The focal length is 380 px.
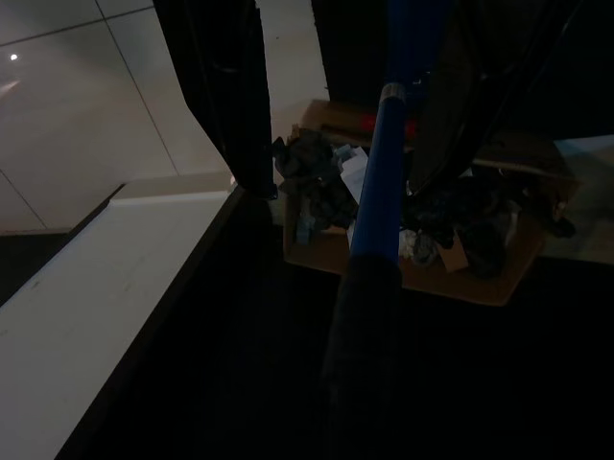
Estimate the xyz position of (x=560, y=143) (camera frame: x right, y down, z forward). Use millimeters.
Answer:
(403, -150, 603)

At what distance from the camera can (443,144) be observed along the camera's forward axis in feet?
0.275

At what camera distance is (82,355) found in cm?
49.4

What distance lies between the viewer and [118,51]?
0.714 meters

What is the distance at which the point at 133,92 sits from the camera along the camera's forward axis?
2.475ft

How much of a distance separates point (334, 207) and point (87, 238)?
52.0 cm

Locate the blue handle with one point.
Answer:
[384,172]

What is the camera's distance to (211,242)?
1.954 feet

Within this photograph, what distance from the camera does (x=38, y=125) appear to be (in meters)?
0.836

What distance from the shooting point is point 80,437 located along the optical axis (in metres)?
0.385

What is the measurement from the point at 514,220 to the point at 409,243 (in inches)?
6.87

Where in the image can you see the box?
[403, 219]

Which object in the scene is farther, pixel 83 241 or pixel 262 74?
pixel 83 241

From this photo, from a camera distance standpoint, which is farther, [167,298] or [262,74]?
[167,298]

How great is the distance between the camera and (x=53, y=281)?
665mm

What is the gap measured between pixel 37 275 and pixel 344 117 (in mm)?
619

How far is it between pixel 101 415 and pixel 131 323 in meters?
0.142

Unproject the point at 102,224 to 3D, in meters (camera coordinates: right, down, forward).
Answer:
(-0.430, -0.025, 0.785)
